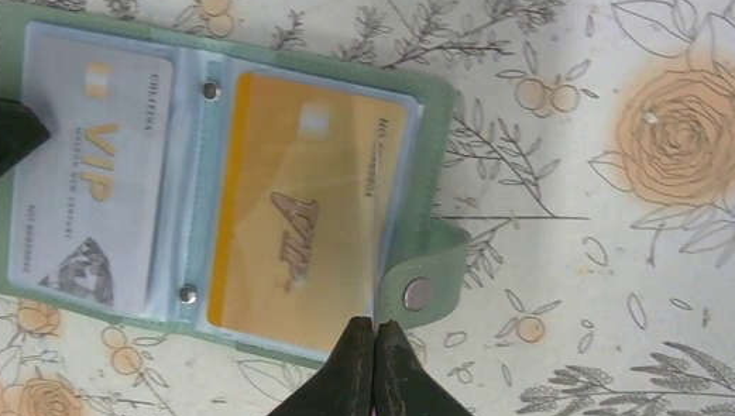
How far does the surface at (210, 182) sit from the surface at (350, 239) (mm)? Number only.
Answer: 50
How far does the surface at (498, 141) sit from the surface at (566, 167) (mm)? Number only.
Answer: 23
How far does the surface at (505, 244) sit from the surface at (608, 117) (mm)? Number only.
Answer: 50
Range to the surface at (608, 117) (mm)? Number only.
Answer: 189
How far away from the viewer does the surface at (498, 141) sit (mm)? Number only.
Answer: 195
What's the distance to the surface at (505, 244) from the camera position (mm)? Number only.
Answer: 200
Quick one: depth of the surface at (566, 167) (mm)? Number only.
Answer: 193
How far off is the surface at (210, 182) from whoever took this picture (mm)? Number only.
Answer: 203
